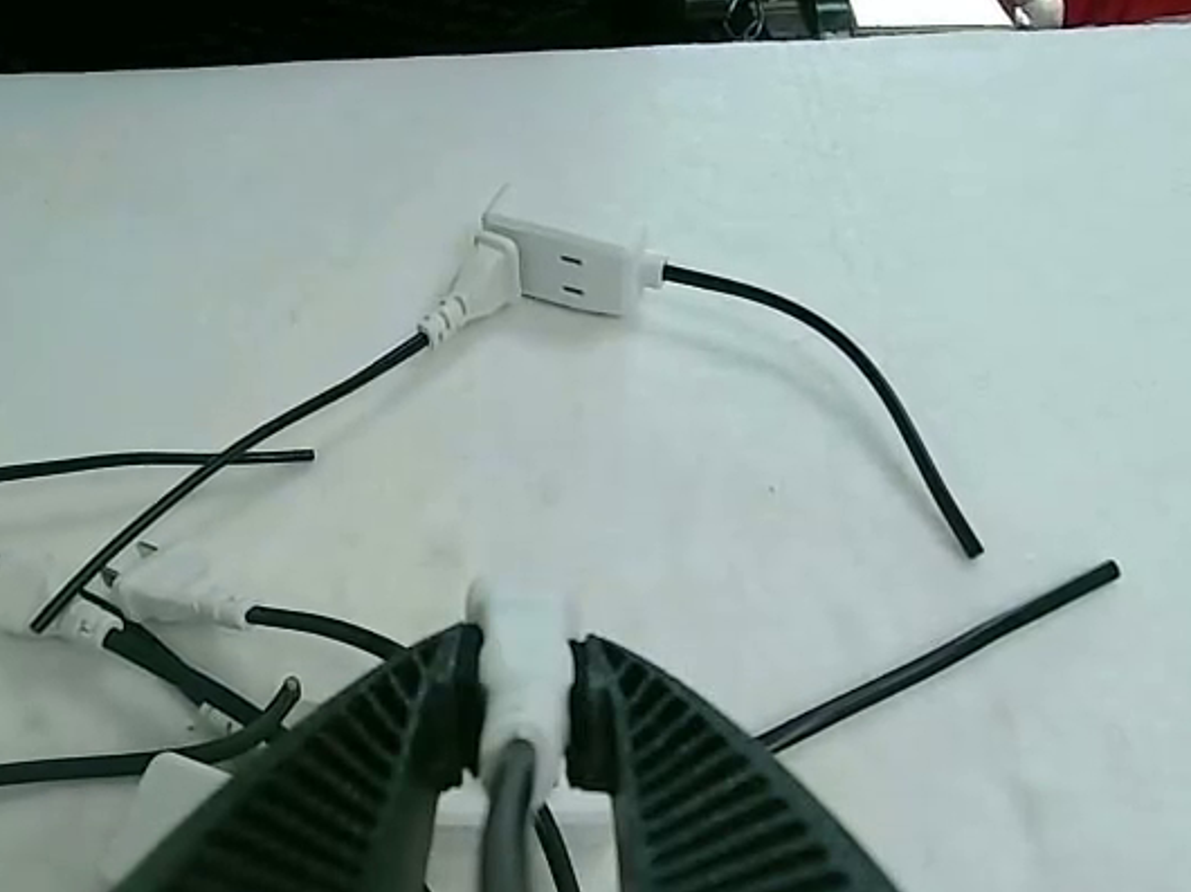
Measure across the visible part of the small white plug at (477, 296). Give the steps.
Real span ≈ 2.9 cm
Endpoints: (456, 330), (512, 243)
Span in the image = √((512 − 456)² + (330 − 243)²) = 103 px
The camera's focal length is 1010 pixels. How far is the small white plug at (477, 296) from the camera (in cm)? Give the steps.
Distance from the camera = focal length × real span / span in the image = 1010 × 2.9 / 103 = 28.4 cm
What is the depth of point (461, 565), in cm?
26.4
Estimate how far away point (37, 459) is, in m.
0.289
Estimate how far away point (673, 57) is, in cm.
38.9
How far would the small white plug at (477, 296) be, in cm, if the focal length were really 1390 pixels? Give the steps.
Distance from the camera = focal length × real span / span in the image = 1390 × 2.9 / 103 = 39.1 cm
